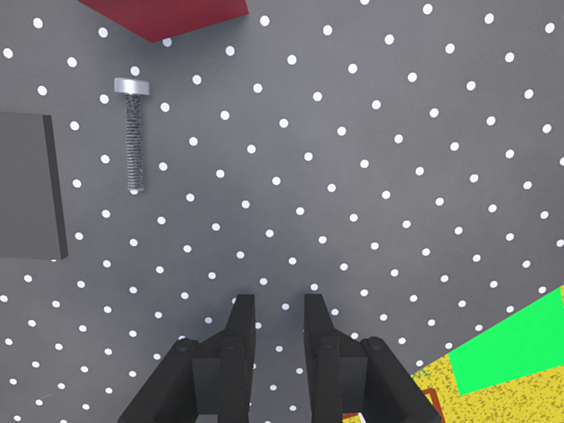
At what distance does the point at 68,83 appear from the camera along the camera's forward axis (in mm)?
124

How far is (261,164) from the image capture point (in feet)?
0.436

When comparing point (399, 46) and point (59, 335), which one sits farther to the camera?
point (59, 335)

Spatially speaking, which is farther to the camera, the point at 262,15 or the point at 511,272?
the point at 511,272

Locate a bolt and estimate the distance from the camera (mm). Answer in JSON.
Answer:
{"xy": [134, 127], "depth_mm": 121}

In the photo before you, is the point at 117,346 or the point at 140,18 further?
the point at 117,346

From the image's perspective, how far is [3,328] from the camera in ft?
0.500

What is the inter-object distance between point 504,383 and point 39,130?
0.235 m

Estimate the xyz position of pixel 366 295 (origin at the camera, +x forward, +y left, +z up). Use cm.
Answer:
(15.0, -3.8, -3.8)

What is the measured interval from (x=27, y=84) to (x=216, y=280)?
105 mm

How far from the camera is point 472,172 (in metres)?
0.135

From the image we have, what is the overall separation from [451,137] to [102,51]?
13.6cm

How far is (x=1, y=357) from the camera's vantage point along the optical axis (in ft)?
0.514

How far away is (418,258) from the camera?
14.5cm

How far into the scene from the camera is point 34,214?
0.434 ft

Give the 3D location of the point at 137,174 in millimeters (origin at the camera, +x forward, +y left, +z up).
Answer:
(126, 55, 14)

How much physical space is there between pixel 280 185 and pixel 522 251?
11.0 centimetres

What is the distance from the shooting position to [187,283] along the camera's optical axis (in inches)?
5.79
